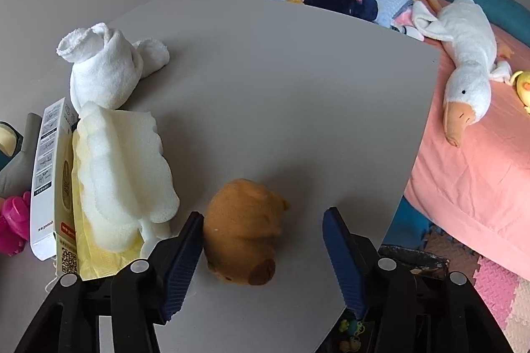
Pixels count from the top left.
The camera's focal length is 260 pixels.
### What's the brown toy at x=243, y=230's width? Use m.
0.031 m.

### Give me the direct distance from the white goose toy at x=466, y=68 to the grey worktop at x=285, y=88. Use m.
0.647 m.

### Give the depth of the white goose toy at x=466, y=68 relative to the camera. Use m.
0.506 m.

